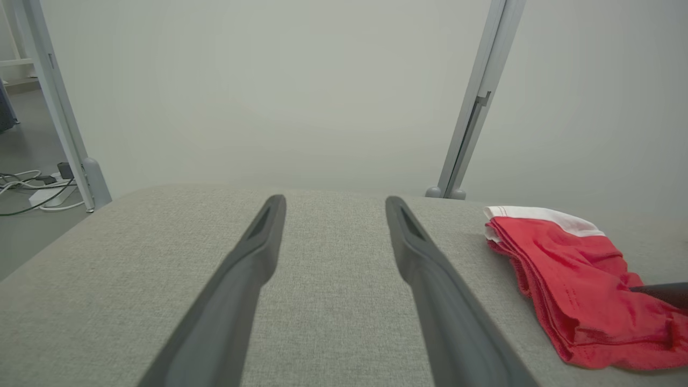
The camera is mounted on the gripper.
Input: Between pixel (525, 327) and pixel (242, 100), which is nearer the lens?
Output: pixel (525, 327)
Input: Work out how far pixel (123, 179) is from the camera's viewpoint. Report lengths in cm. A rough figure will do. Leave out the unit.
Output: 74
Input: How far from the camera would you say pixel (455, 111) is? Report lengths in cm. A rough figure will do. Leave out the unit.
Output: 63
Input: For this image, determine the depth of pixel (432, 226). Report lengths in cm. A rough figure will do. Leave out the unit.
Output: 35
